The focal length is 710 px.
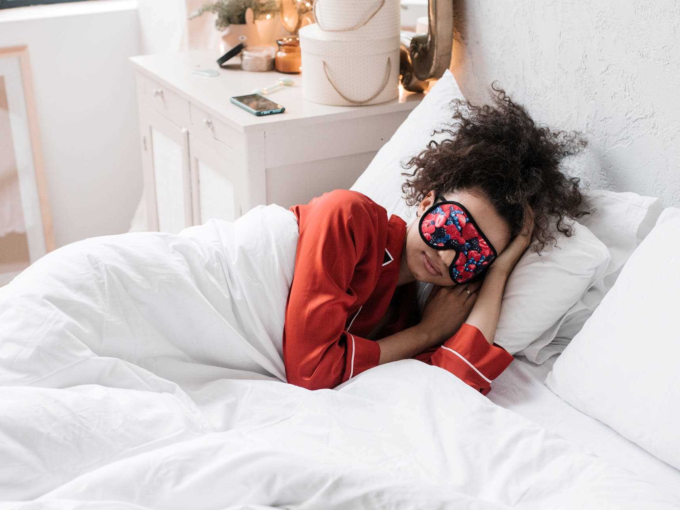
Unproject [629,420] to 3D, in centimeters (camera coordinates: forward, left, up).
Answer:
(108, -44, -25)

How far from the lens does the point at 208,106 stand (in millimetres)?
1868

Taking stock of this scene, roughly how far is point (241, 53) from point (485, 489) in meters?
1.62

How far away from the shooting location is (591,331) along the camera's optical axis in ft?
3.93

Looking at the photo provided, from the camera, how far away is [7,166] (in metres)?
2.61

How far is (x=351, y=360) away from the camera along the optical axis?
1.25 metres

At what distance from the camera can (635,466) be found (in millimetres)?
1055

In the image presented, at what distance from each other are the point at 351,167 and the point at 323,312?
0.79m

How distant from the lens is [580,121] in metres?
1.49

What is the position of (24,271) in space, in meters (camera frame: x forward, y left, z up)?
(1.16, 0.52, -0.03)

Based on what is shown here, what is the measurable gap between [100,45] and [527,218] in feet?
6.63

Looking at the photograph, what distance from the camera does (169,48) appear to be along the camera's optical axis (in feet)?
8.68

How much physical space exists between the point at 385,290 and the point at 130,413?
60cm

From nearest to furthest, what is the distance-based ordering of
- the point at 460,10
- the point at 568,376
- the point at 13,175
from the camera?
the point at 568,376 → the point at 460,10 → the point at 13,175

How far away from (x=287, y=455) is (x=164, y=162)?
168cm

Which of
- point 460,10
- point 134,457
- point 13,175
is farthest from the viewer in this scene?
point 13,175

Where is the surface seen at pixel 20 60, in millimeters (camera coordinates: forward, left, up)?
(2536, 1147, 696)

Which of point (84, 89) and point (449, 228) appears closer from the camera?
point (449, 228)

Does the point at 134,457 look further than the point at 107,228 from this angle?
No

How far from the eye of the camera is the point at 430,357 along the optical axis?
1.34m

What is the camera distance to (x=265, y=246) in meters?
1.28

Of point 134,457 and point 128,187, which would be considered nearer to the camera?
point 134,457

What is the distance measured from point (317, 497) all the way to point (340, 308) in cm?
44
